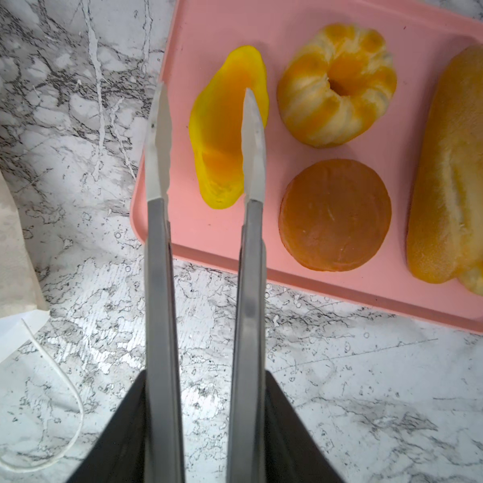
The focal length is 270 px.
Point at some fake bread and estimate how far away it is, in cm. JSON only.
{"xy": [335, 83], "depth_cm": 22.9}
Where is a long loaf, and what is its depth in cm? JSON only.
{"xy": [467, 163], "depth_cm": 22.0}
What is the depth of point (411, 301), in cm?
26.7
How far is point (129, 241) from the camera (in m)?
0.253
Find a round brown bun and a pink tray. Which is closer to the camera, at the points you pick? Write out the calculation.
Round brown bun: at (334, 215), depth ≈ 21.3 cm
Pink tray: at (375, 293), depth ≈ 26.5 cm
Depths: 21.3 < 26.5
Closer to the camera: round brown bun
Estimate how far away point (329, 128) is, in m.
0.221
